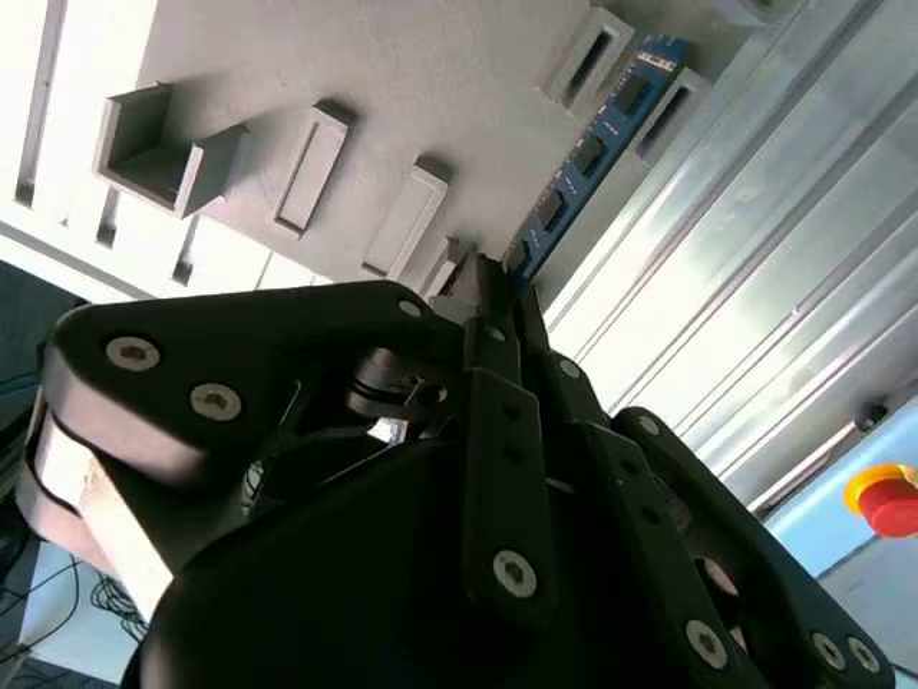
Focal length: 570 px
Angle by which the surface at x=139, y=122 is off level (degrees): 87
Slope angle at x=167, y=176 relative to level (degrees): 86
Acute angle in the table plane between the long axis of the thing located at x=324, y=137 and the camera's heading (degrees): 25
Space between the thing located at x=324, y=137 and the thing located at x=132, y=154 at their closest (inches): 0.9
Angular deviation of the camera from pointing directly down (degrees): 31
